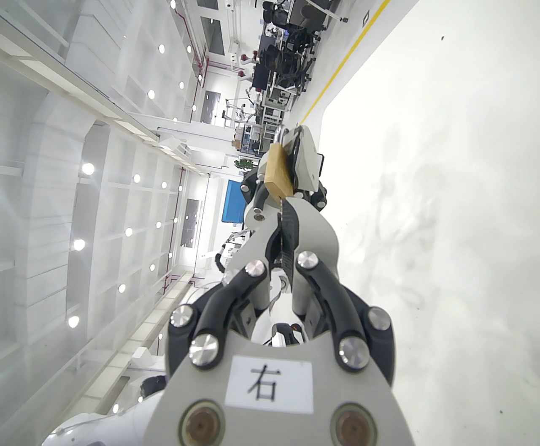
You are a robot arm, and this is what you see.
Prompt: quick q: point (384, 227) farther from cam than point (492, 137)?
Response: yes

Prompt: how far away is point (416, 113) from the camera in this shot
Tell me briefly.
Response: Roughly 26.2 cm.

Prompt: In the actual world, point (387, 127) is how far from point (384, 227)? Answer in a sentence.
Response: They're about 15.8 cm apart.

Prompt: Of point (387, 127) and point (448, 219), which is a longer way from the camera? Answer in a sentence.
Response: Point (387, 127) is further away.

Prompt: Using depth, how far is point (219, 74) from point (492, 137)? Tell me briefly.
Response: Straight line: 782.8 cm.

